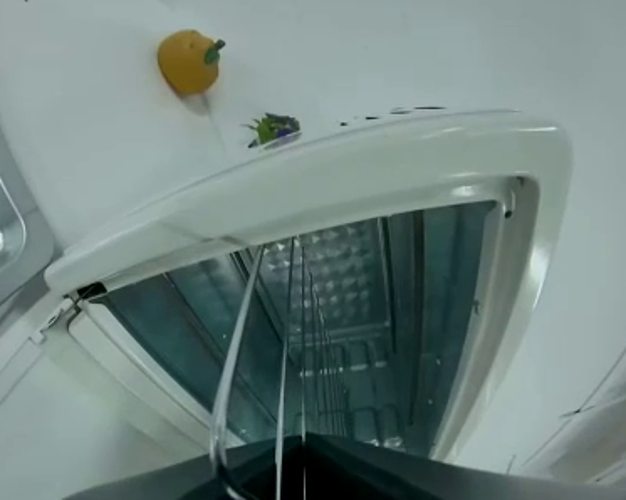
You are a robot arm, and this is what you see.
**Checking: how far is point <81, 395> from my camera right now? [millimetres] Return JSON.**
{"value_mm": 109}

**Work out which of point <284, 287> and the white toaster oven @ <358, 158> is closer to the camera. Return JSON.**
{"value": "white toaster oven @ <358, 158>"}

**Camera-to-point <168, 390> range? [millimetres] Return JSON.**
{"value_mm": 158}

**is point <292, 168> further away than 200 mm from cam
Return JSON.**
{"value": false}

